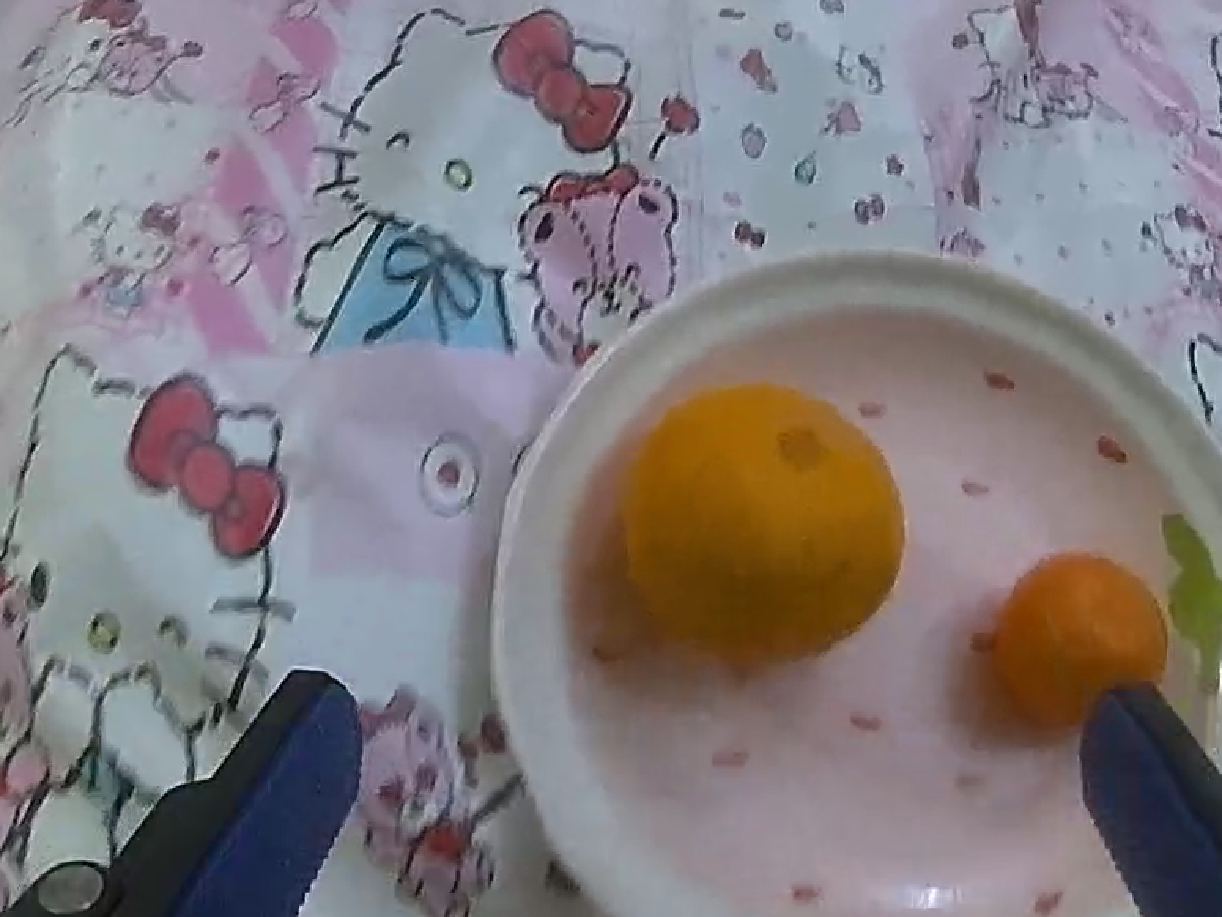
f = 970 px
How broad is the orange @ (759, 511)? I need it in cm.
roughly 5.8 centimeters
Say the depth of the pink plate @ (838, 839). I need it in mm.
About 210 millimeters.
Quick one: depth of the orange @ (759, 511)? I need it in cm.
It's roughly 19.2 centimeters from the lens.
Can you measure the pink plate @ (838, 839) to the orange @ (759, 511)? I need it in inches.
~3.3 inches
